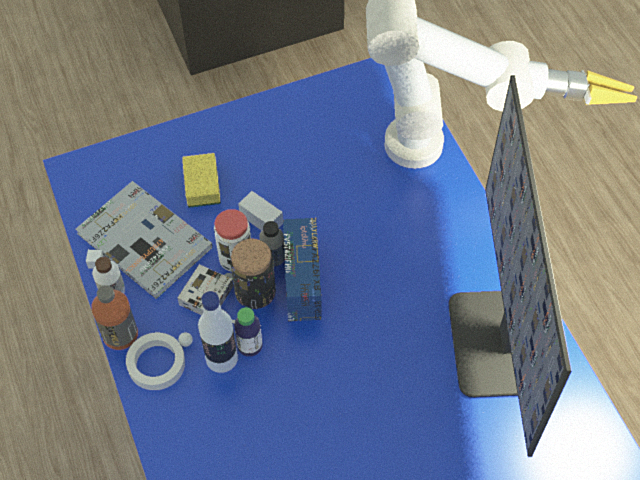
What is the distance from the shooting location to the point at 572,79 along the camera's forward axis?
205.9 cm

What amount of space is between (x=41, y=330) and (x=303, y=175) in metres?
1.058

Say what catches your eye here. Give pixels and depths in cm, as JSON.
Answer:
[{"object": "jar", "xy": [253, 273], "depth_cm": 191.4}, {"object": "bottle", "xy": [248, 333], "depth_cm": 189.9}]

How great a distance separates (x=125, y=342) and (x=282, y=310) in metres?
0.305

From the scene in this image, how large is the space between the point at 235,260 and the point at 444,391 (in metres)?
0.456

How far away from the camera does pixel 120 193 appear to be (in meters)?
2.155

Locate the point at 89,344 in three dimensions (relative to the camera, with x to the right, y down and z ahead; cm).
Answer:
(-62.7, 28.4, 283.9)

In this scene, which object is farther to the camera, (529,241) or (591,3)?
(591,3)

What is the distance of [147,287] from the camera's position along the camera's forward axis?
6.677 ft

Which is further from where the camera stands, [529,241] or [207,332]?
[207,332]

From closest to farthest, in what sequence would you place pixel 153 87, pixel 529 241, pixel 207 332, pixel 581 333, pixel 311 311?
pixel 529 241 → pixel 207 332 → pixel 311 311 → pixel 581 333 → pixel 153 87

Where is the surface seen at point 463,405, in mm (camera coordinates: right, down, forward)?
(264, 304, 1918)

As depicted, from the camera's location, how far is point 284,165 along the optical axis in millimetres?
2212

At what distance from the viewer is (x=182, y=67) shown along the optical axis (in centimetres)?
336.7

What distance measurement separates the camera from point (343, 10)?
3372mm

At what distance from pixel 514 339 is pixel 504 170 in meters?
0.295

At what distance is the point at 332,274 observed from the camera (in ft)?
6.787

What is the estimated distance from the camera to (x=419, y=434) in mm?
1889
